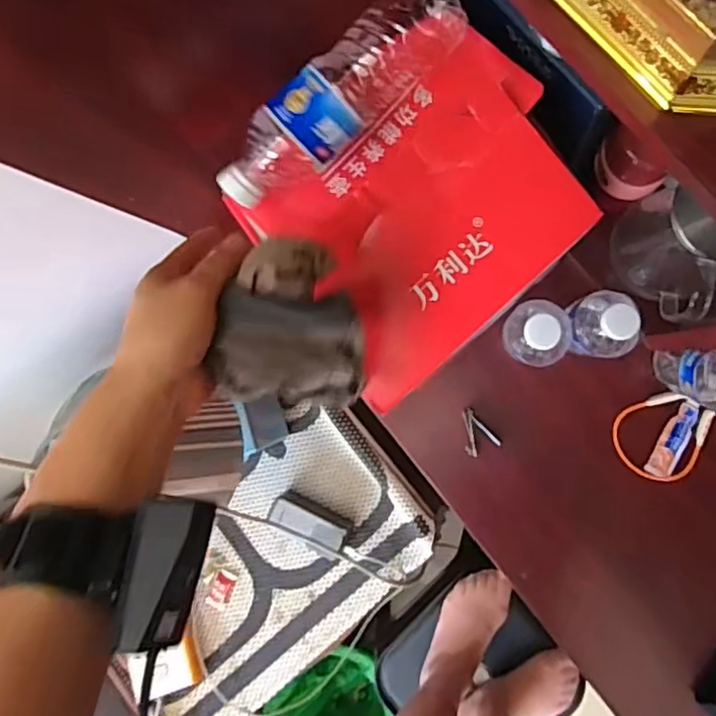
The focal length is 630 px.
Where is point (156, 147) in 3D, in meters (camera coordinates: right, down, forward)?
(-0.154, -0.168, 0.508)

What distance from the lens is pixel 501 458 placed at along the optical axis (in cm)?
76.1

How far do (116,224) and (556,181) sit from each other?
65.4 cm

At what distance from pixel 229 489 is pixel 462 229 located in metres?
0.526

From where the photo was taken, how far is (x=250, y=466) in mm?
1126

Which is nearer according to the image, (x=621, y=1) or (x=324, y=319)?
(x=621, y=1)

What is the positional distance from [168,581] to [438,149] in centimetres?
33.3

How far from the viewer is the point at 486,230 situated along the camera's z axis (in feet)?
1.605

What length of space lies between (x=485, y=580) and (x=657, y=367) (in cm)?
53.8

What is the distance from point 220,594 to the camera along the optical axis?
1144 mm

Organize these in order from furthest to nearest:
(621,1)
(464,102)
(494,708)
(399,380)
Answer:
(494,708) → (399,380) → (464,102) → (621,1)

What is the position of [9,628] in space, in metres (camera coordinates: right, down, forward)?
(-0.150, 0.116, 0.337)

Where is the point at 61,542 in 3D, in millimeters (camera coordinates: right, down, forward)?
(-138, 84, 353)

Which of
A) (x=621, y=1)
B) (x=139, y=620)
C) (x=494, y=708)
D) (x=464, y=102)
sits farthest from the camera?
(x=494, y=708)

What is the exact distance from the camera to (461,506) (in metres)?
0.778

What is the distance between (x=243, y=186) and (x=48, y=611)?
0.956 feet

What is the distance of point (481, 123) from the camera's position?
1.530ft

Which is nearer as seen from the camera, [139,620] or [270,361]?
[139,620]

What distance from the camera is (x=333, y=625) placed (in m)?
1.129

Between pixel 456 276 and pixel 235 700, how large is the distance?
91.4 centimetres

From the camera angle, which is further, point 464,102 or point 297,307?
point 464,102

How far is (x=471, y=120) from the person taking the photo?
0.467 metres

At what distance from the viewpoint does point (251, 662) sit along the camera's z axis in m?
1.140
